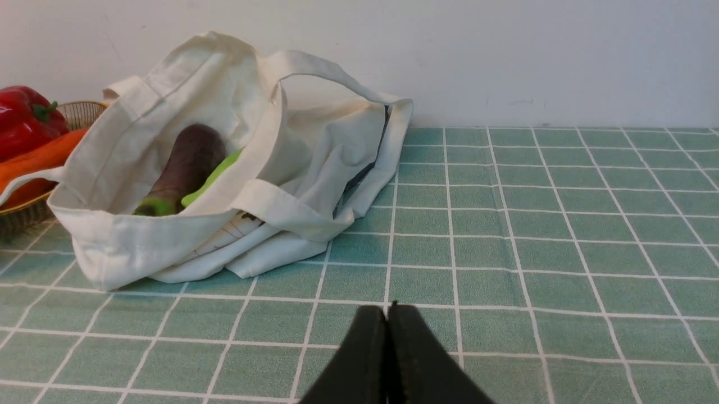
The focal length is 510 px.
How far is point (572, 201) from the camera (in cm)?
44.4
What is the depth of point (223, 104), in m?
0.47
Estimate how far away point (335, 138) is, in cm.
43.9
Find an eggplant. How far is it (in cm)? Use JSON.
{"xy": [189, 160], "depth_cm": 42.4}
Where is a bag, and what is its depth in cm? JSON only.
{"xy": [140, 240], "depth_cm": 33.8}
